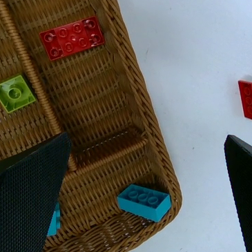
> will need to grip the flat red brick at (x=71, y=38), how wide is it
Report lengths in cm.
roughly 3.2 cm
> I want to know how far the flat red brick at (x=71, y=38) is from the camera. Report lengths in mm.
roughly 296 mm
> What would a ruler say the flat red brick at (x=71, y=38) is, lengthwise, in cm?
roughly 6.4 cm
